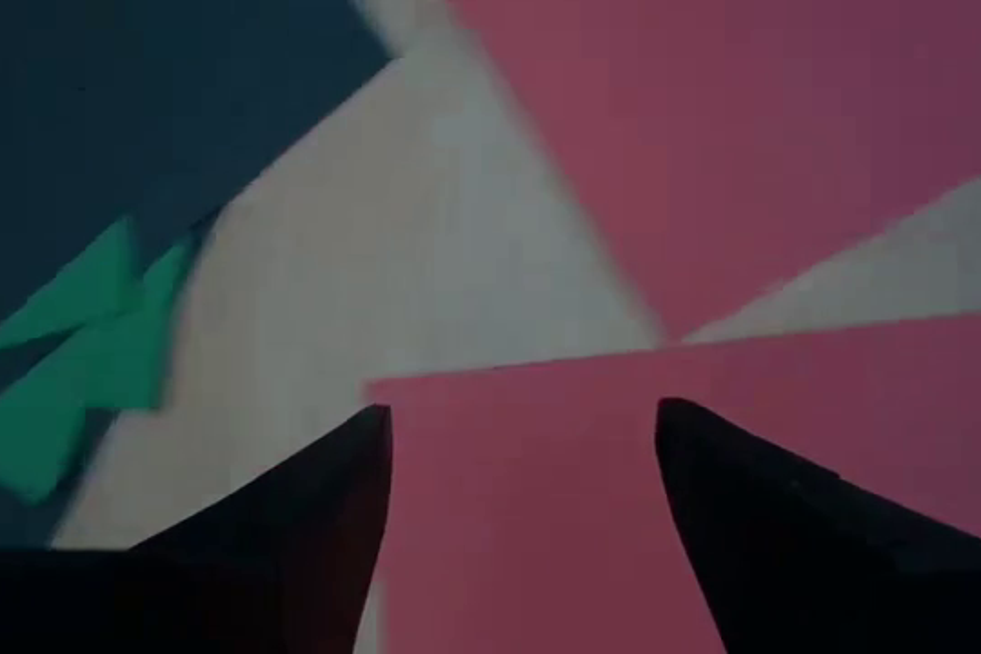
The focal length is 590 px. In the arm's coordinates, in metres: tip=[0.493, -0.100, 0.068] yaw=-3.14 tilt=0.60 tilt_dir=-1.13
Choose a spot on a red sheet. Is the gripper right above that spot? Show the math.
Red sheet: at (538, 565)
Going straight down, the gripper lands at: (562, 432)
Error right in the image ≈ -0.008 m
Error up in the image ≈ -0.038 m
Image right, in the arm's axes = (cos(yaw), sin(yaw)) = (cos(-3.14), sin(-3.14)) = (-1.000, -0.002)
Image up, in the arm's axes = (-sin(yaw), cos(yaw)) = (0.002, -1.000)
Move = error right * image right + error up * image up = -0.008 * (-1.000, -0.002) + (-0.038) * (0.002, -1.000) = (0.008, 0.038) m
New position = tip + move = (0.493, -0.100) + (0.008, 0.038) = (0.501, -0.062) m
Distance to move = sqrt(0.008^2 + 0.038^2) = 0.039 m
Lined up (within 0.02 m)? 0.039 >= 0.02, so no
